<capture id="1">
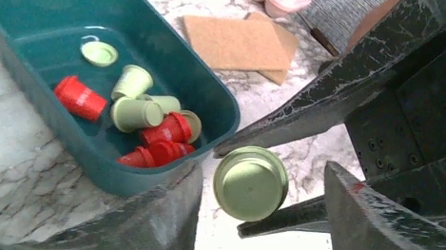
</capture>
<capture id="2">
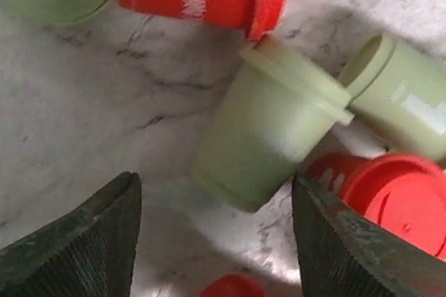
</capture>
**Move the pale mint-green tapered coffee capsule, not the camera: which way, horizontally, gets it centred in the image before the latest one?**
Right

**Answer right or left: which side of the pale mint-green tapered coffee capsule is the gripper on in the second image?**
Left

